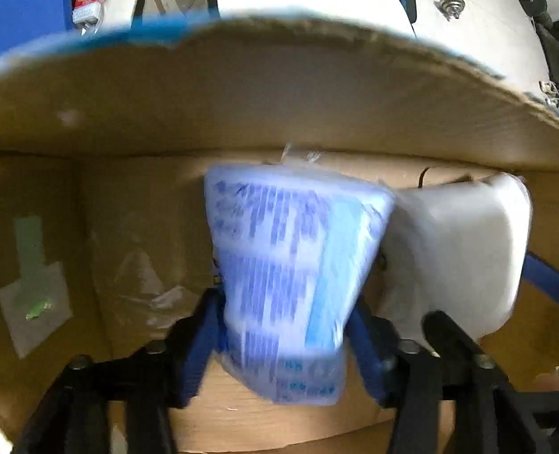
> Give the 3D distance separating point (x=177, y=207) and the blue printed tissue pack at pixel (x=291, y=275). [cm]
My estimate is 8.0 cm.
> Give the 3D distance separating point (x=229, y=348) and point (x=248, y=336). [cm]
My estimate is 1.2 cm.
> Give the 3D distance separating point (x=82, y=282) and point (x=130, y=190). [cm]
My estimate is 6.2 cm.
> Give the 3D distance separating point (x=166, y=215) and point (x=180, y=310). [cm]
My estimate is 5.6 cm.
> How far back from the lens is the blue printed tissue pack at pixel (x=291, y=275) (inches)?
3.5 in.
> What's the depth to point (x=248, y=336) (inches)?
About 3.8 in from the camera.
